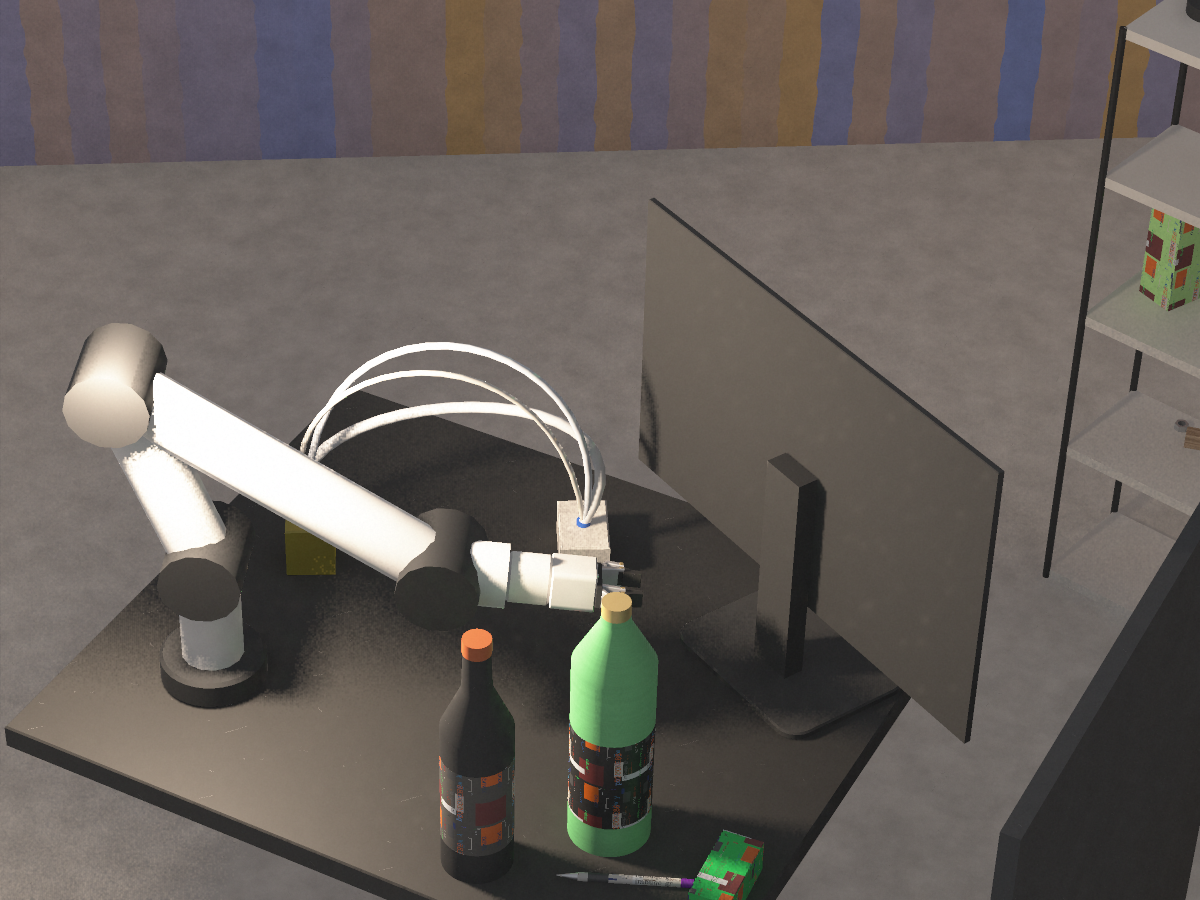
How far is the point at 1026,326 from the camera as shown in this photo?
5.579 m

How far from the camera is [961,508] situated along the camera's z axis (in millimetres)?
3153

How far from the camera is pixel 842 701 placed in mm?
3481

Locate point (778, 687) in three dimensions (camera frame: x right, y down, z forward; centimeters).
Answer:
(19.7, 26.2, 349.6)

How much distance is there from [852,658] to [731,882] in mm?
410

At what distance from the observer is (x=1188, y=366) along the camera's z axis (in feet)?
15.220

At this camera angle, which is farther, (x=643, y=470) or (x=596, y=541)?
(x=643, y=470)

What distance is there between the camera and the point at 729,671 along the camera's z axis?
11.534 feet

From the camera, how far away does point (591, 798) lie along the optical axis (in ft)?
10.670

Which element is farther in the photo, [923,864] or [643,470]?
[643,470]

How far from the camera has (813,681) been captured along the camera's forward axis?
11.501 feet

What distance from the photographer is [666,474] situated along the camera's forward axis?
362.4 centimetres

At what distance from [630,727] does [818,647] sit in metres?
0.423

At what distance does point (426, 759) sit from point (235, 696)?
227 millimetres

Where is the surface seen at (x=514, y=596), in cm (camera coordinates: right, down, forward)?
(-9.0, 15.5, 336.0)

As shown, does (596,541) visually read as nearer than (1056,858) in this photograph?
No

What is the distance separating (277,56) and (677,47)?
0.737m
